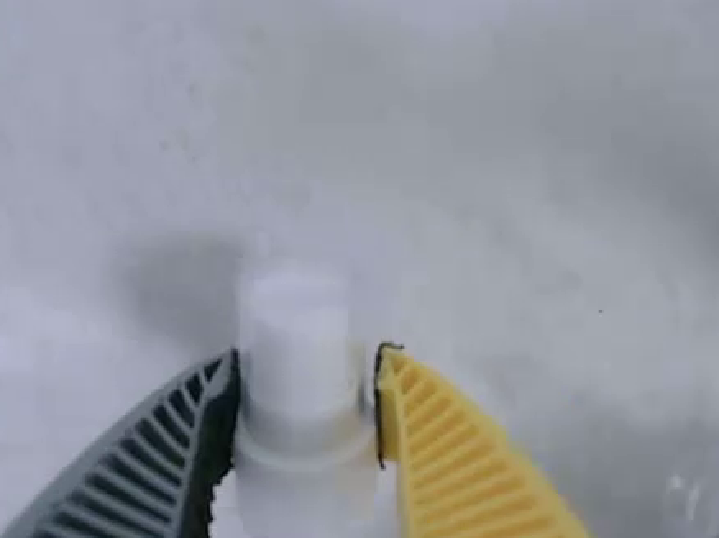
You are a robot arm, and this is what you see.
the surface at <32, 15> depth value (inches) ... 6
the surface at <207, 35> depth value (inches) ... 6
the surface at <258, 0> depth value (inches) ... 6
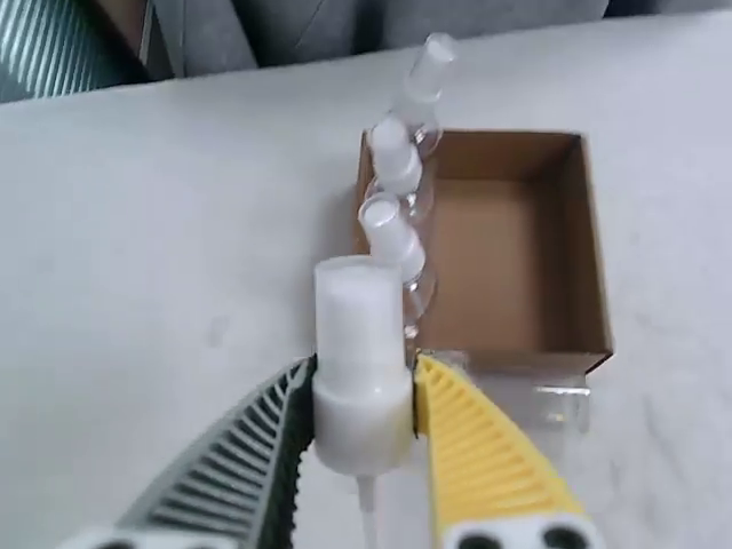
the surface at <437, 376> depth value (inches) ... 5
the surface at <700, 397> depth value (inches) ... 13
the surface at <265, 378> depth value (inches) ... 15
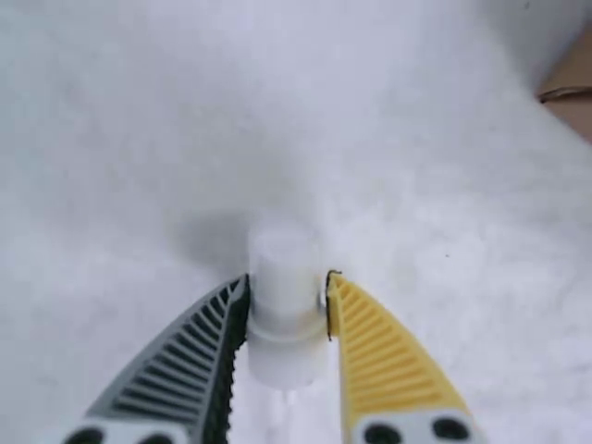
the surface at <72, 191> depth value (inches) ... 6
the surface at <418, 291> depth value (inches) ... 7
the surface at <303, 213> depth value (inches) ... 6
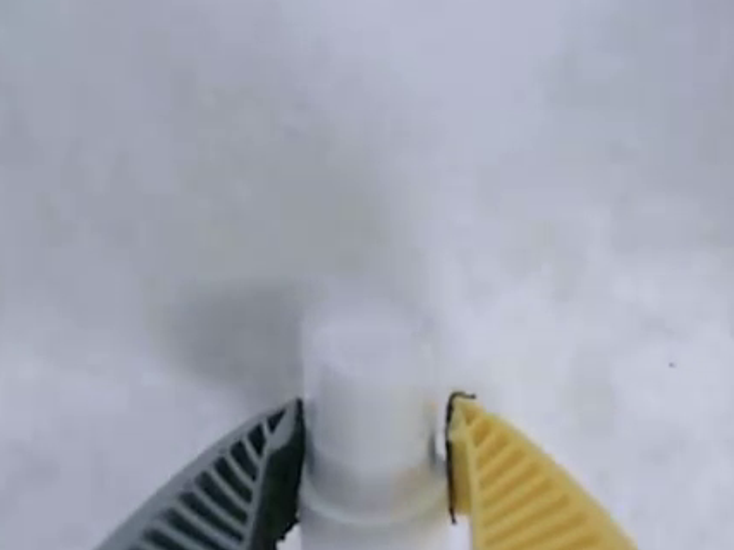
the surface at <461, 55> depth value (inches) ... 6
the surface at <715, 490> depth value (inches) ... 7
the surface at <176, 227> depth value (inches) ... 6
